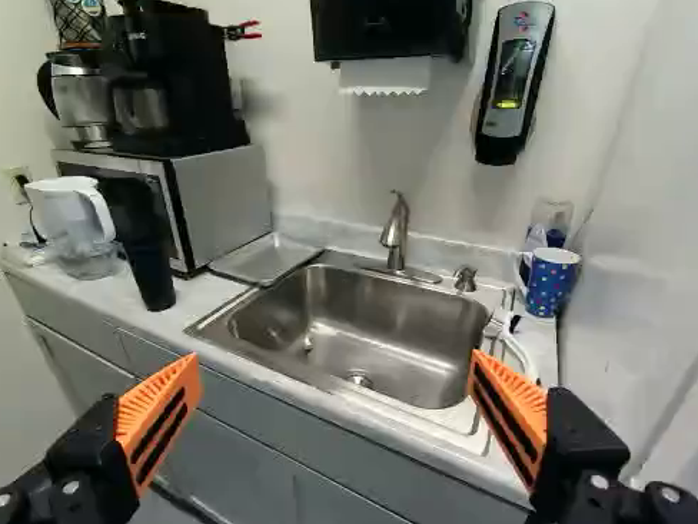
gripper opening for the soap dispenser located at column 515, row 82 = 106 millimetres
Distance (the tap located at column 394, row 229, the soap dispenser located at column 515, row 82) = 390 millimetres
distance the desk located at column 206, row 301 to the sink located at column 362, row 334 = 438 millimetres
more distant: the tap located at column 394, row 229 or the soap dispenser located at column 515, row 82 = the tap
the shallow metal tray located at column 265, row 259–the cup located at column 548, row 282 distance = 729 millimetres
